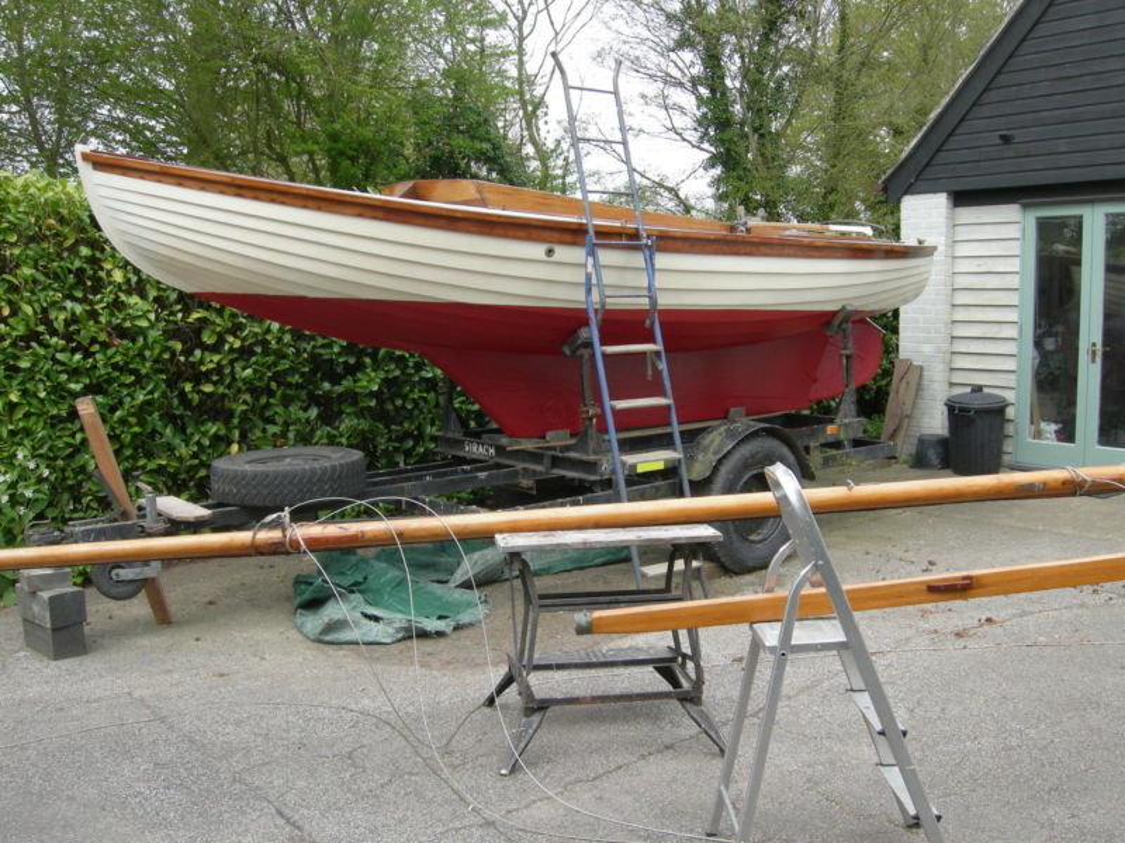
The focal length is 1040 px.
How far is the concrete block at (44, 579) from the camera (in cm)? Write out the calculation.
Edges: (17, 582), (72, 577)
Actual span ~ 27.8 cm
Span in pixels = sqrt((72 - 17)**2 + (582 - 577)**2) = 55 px
Distance from the camera = focal length * actual span / span in pixels = 1040 * 27.8 / 55 = 525.7 cm
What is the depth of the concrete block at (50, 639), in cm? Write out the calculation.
Edges: (23, 639), (87, 643)
Actual span ~ 31.3 cm
Span in pixels = sqrt((87 - 23)**2 + (643 - 639)**2) = 64 px
Distance from the camera = focal length * actual span / span in pixels = 1040 * 31.3 / 64 = 508.6 cm
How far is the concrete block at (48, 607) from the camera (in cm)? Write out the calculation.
Edges: (19, 612), (86, 605)
Actual span ~ 32.7 cm
Span in pixels = sqrt((86 - 19)**2 + (612 - 605)**2) = 67 px
Distance from the camera = focal length * actual span / span in pixels = 1040 * 32.7 / 67 = 507.6 cm
